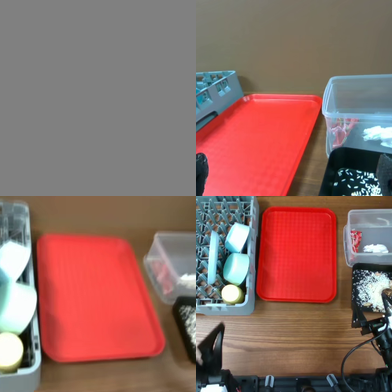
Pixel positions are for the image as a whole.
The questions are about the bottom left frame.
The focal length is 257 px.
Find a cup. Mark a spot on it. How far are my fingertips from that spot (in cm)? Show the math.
Where the fingertips would meet: pixel (81, 371), depth ≈ 9.5 cm
Cup: pixel (3, 351), depth ≈ 43.8 cm
Forward = object depth − fingertip depth = 43.8 − 9.5 = 34.3 cm
Right of the fingertips ≈ -13.8 cm
Down from the fingertips ≈ 8.7 cm
Distance = √(forward² + right² + down²) = √(34.3² + (-13.8)² + 8.7²) = 38.0 cm
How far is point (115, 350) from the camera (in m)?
0.591
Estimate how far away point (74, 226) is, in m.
0.839
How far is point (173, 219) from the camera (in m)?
0.898
